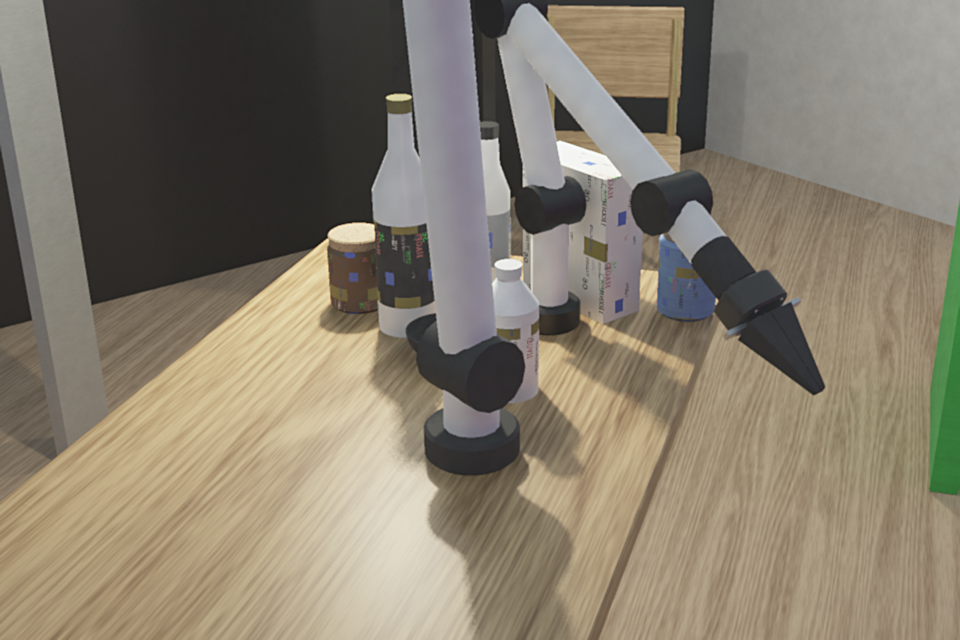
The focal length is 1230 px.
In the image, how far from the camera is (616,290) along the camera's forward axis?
158.9 cm

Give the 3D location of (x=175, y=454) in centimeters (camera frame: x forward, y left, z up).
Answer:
(131.1, 32.4, -14.3)

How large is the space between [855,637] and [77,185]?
2.555m

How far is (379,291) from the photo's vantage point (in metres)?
1.563

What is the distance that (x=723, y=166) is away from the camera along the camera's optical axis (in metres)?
5.045

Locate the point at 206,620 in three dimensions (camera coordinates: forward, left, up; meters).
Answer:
(1.057, 0.235, -0.258)

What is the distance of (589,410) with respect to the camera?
138.6 centimetres

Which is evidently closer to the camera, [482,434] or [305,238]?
[482,434]

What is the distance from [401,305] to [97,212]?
2.475 meters

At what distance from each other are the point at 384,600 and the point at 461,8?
0.523m

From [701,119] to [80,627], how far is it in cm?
448.5

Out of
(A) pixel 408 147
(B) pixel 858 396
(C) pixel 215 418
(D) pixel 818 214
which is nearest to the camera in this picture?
(C) pixel 215 418

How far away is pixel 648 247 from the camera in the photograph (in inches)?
166.50

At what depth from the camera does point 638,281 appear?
1610 mm

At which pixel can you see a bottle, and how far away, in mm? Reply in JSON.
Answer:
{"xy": [401, 227], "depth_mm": 1505}

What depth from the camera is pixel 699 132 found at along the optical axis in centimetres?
522.4

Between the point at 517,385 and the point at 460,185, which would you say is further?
the point at 517,385

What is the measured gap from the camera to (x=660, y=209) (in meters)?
1.314
